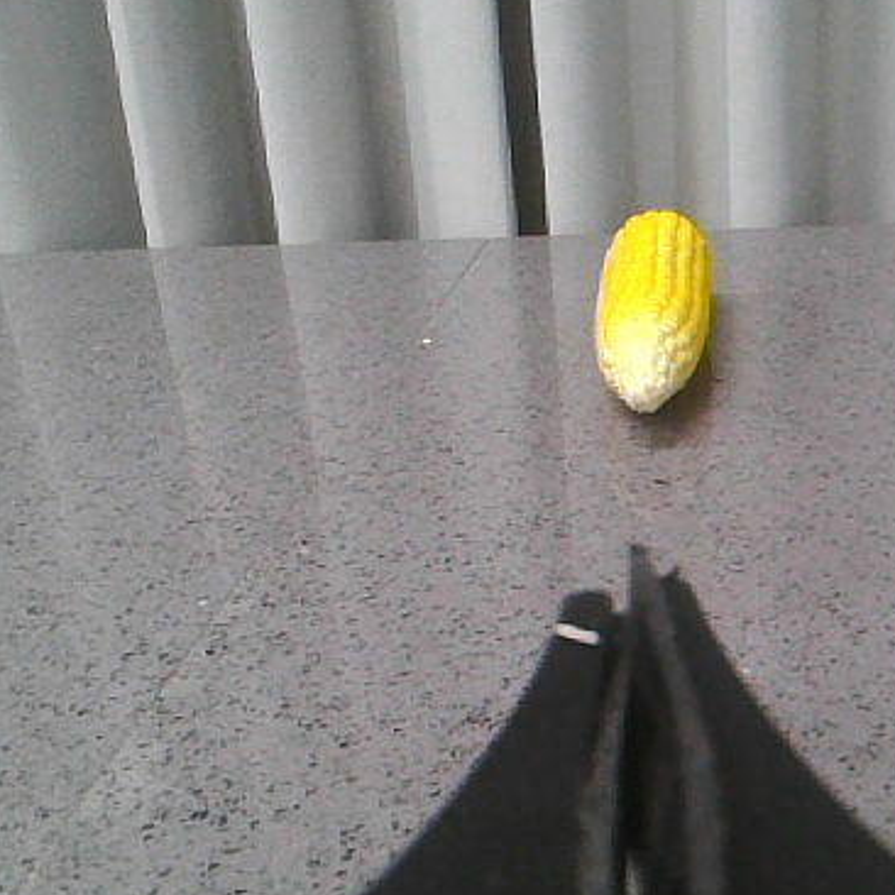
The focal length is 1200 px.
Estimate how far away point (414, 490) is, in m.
0.412
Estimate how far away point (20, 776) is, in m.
0.280
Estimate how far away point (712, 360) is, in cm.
51.8
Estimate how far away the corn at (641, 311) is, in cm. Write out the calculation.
Real size ≈ 4.8 cm
Opposite edges: (597, 311), (712, 311)
Size in pixels = 712 - 597 = 115 px
Depth = focal length * real size / size in pixels = 1200 * 4.8 / 115 = 50.1 cm
